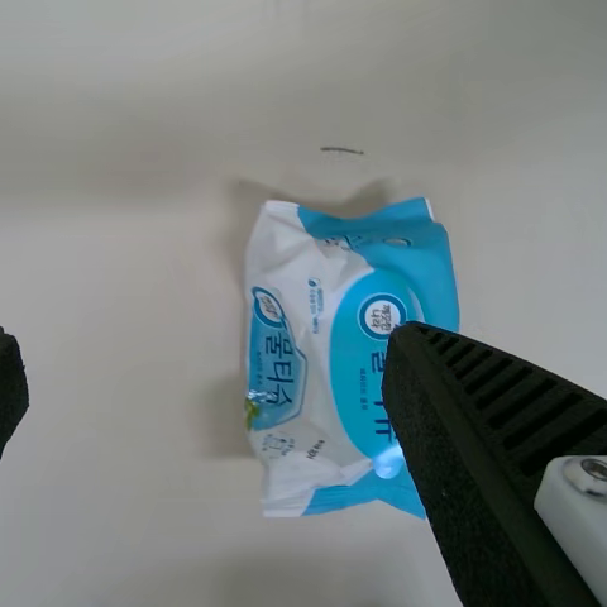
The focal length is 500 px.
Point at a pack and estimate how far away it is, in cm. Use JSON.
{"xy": [340, 366], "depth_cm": 19.9}
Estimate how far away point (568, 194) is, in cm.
27.8
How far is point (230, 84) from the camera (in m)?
0.24
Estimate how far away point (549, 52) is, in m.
0.27
